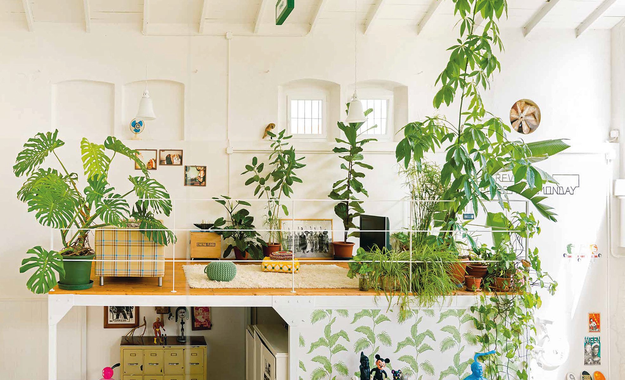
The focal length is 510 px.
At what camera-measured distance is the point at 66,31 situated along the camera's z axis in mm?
5902

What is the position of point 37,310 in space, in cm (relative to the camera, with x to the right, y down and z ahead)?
(-314, 138, 583)

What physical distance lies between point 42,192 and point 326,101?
3.58 meters

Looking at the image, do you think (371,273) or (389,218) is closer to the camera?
(371,273)

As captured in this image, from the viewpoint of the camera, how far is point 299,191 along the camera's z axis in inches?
244

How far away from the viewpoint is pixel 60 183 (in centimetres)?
405

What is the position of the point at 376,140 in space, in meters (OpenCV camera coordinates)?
(0.78, -0.60, 6.16)

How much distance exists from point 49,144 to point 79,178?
1289 mm

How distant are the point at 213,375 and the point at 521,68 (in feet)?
17.4

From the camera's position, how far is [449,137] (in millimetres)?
4047

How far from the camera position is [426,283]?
412 cm

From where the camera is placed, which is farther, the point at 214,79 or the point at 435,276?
the point at 214,79

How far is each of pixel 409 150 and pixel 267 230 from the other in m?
1.34

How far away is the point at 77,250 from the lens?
14.1 ft

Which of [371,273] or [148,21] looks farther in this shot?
[148,21]

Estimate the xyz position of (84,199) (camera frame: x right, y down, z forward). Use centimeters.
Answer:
(-211, 9, 472)

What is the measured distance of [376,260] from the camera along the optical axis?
4.20 metres

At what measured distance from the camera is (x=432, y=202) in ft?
17.9

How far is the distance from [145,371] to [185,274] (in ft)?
4.74

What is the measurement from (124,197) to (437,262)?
373cm

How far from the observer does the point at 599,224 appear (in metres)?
6.26
